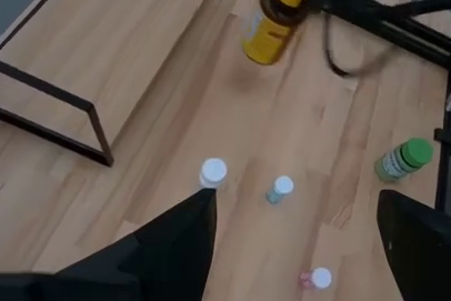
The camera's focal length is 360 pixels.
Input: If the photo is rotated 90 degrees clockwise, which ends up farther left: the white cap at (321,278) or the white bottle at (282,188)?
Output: the white cap
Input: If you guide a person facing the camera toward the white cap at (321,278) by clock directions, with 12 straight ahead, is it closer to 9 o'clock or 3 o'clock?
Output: 9 o'clock
